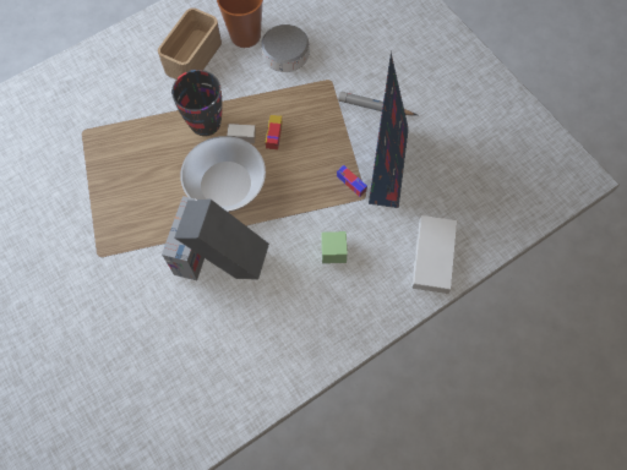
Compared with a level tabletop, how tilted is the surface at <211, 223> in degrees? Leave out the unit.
57
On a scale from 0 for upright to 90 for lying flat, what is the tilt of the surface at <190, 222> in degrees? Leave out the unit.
58
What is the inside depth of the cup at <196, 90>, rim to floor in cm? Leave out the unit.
9
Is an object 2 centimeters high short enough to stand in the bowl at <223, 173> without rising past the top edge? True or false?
true
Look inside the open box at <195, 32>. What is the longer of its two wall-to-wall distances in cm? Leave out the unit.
11
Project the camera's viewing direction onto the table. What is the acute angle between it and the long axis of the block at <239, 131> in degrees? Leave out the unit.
85
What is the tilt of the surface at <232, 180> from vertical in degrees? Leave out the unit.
90
